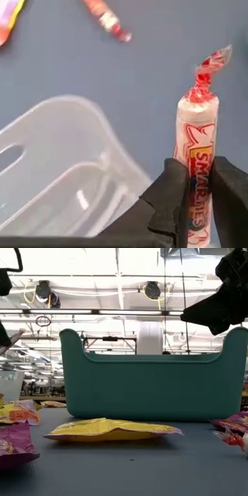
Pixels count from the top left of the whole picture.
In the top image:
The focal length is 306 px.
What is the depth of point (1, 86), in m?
0.242
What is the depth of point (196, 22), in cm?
28.6
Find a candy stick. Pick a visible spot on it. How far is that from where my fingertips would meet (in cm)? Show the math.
Where the fingertips would meet: pixel (196, 175), depth ≈ 11.0 cm
Candy stick: pixel (195, 151), depth ≈ 9.8 cm
Forward = object depth - fingertip depth = 9.8 - 11.0 = -1.2 cm
Right of the fingertips ≈ -0.1 cm
Down from the fingertips ≈ -1.0 cm
Total distance = sqrt(forward^2 + right^2 + down^2) = sqrt((-1.2)^2 + (-0.1)^2 + (-1.0)^2) = 1.6 cm
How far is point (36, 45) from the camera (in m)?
0.260
